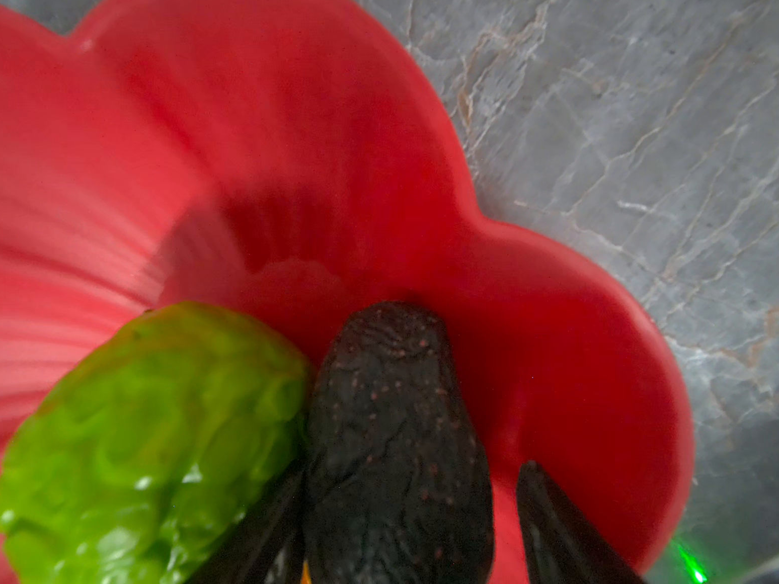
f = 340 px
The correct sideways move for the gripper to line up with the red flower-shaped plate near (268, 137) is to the left.
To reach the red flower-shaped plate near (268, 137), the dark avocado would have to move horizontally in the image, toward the left.
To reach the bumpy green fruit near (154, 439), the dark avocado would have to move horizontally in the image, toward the left.
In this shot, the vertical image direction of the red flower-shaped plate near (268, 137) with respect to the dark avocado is up.
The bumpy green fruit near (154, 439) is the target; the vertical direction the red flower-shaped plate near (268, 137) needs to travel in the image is down.
